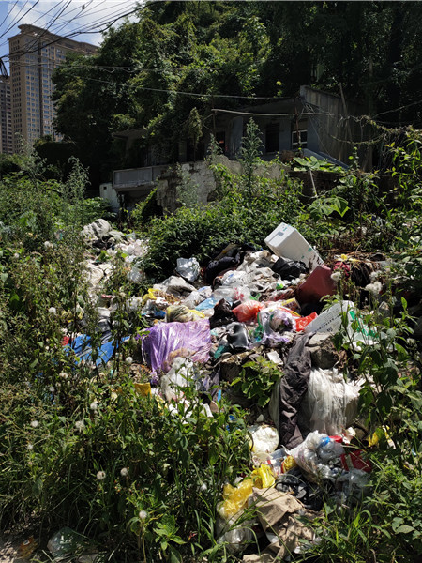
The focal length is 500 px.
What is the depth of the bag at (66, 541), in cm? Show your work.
Endpoints: (47, 543), (80, 543)
Actual size ~ 16.1 cm
Size in the image = 80 - 47 = 33 px
Depth = focal length * actual size / size in the image = 500 * 16.1 / 33 = 243.9 cm
